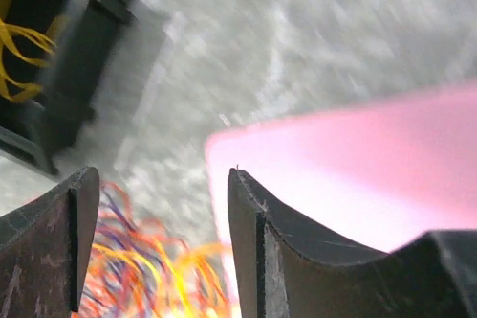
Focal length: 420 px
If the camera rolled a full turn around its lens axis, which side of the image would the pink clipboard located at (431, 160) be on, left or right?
right
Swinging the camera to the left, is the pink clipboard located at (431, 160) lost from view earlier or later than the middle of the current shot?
earlier
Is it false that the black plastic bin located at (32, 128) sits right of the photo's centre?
yes
